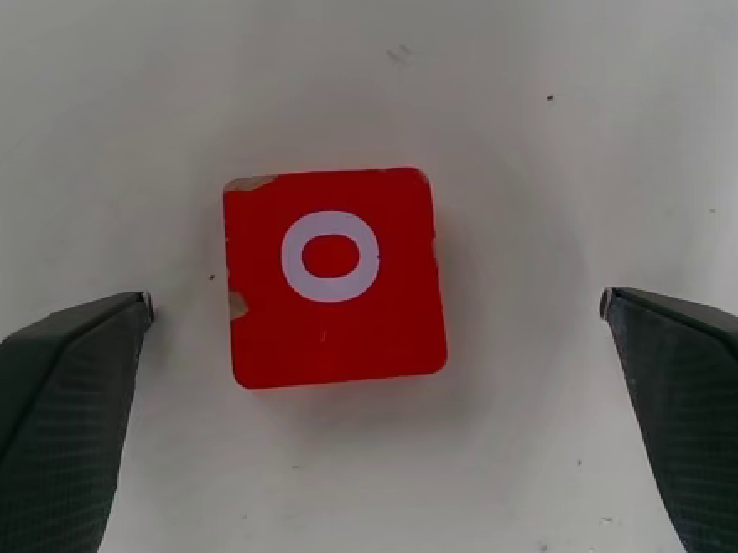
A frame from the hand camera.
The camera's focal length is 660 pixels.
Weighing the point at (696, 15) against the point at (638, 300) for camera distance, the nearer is the point at (638, 300).
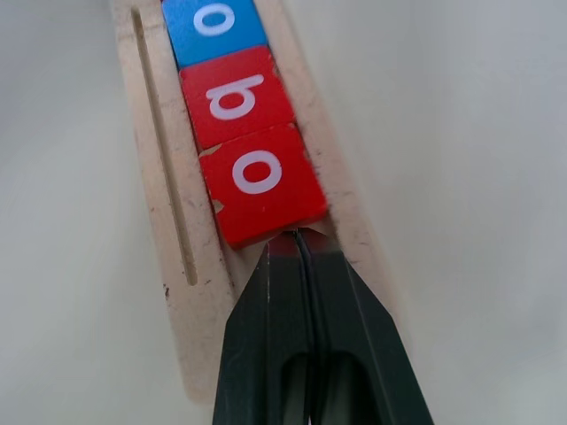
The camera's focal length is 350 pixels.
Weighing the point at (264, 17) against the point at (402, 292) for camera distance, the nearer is the point at (402, 292).
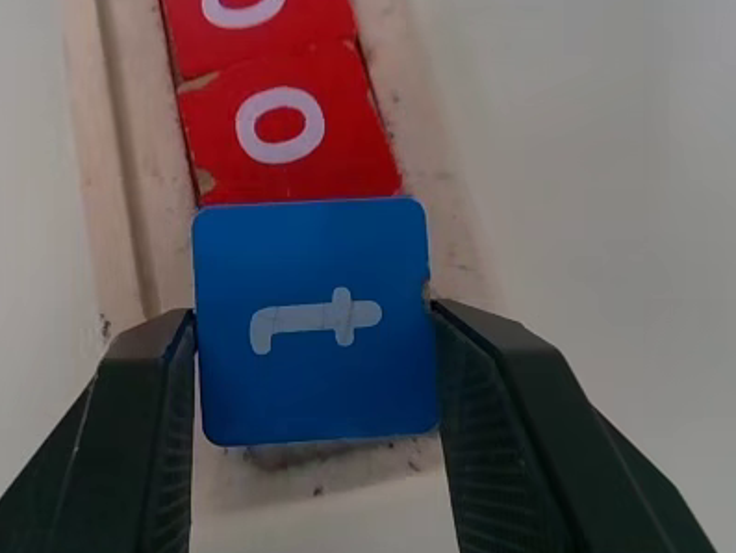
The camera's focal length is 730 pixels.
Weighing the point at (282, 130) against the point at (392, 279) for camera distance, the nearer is the point at (392, 279).
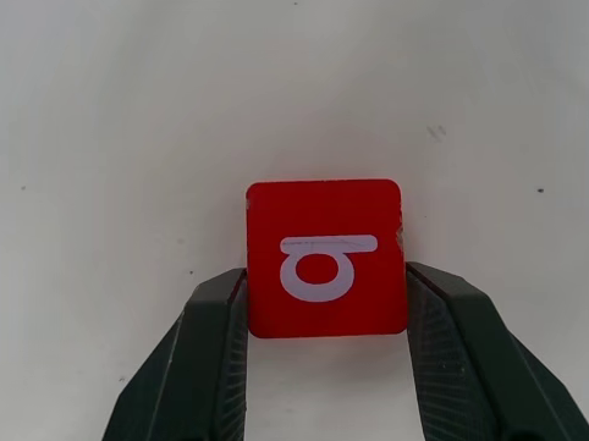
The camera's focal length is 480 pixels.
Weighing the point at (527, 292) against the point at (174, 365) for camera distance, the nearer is the point at (174, 365).
